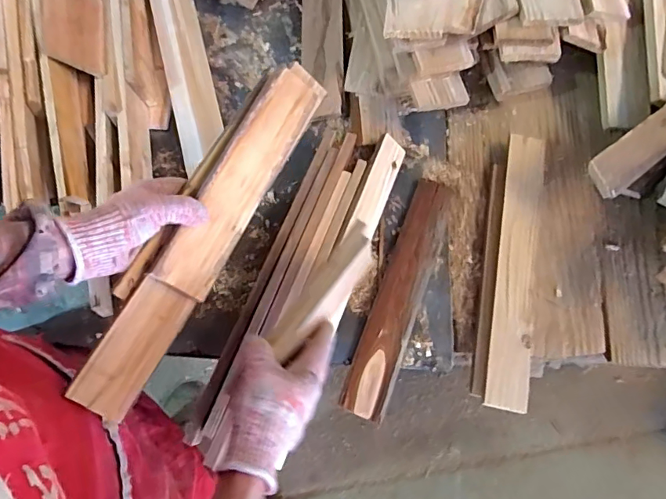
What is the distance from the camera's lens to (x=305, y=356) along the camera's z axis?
46.9 centimetres

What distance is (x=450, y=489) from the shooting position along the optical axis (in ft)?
3.935

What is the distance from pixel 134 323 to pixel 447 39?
54.9 cm

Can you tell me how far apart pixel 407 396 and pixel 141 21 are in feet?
3.402

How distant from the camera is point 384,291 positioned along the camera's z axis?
2.159ft

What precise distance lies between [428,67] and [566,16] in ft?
0.594

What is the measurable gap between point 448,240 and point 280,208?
0.838ft

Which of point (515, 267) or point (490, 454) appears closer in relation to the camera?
point (515, 267)

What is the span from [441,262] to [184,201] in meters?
0.388

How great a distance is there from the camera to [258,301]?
0.614 metres

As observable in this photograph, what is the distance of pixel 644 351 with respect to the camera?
2.204ft

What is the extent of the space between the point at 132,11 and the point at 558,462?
1385 mm

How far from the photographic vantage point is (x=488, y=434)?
1246mm

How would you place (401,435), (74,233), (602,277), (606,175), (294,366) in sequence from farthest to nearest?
(401,435) → (602,277) → (606,175) → (294,366) → (74,233)

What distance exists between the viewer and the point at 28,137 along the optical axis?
57.1cm

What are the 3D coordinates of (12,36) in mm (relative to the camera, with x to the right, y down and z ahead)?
(-409, -272, 582)

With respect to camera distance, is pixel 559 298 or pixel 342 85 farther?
pixel 342 85

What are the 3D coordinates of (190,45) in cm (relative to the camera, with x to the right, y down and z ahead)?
(-23.2, -33.2, 75.6)

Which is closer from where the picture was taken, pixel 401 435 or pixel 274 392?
pixel 274 392

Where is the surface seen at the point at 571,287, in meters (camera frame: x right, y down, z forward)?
(0.340, 0.054, 0.693)

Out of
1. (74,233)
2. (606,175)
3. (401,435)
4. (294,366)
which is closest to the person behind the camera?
(74,233)

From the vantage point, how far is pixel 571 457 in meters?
1.258

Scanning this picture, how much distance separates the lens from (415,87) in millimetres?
700
